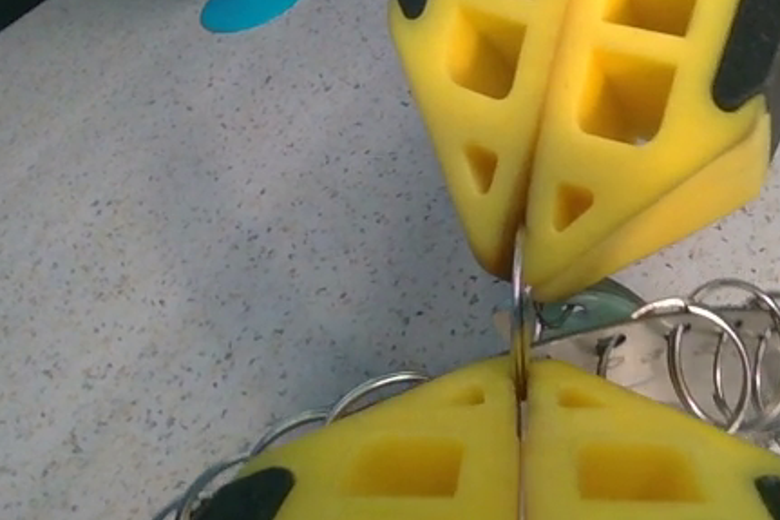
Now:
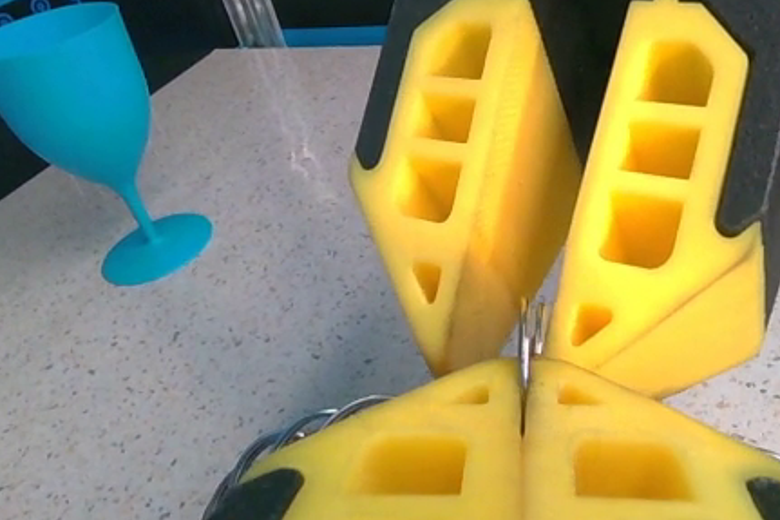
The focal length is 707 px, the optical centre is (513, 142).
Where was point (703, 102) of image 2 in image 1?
moved
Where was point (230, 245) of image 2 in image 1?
out of view
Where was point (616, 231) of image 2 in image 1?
moved
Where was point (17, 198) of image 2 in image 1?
out of view
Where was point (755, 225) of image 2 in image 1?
moved
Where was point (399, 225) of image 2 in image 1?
moved
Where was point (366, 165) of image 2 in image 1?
moved
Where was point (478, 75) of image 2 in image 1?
moved
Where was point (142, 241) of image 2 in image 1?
out of view
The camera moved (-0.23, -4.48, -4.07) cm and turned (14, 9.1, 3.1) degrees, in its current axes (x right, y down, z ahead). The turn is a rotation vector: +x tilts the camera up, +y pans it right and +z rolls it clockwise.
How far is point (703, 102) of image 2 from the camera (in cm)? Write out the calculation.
Same point in image 1: it moved, so can't triangulate
Depth by eye ≈ 10.4 cm
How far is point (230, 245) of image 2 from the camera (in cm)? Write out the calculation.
Same point in image 1: out of view, so can't triangulate
Depth by eye ≈ 47.8 cm
